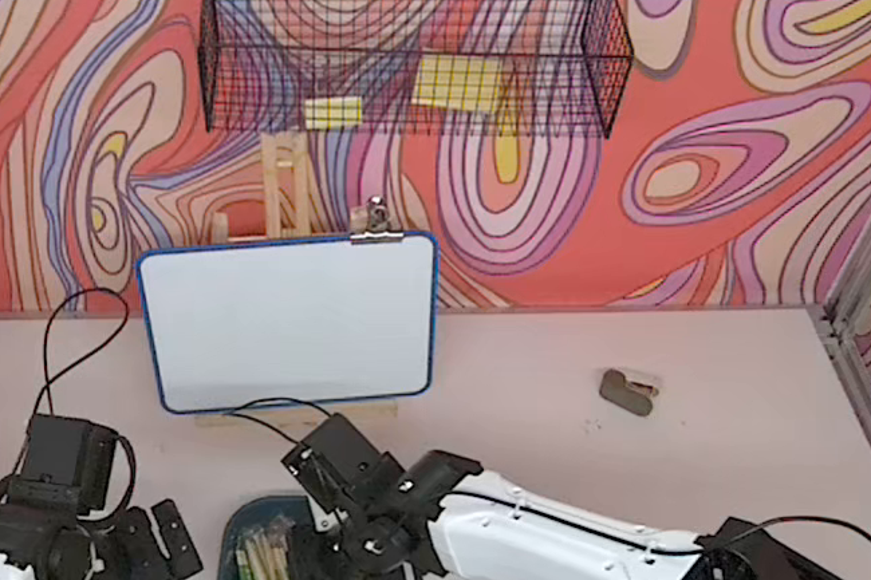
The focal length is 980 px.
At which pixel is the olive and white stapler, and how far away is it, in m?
(615, 387), 1.128 m
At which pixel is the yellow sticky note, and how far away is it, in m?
(450, 82), 0.912 m
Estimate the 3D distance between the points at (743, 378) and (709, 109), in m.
0.32
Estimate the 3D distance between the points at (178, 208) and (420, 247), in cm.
33.0
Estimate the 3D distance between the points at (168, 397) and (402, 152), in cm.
37.7
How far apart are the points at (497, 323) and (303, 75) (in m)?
0.41
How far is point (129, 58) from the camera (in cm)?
100.4
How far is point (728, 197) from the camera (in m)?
1.15
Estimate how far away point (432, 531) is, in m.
0.67
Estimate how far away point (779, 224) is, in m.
1.17
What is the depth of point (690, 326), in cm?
125.2
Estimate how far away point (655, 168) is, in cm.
111.6
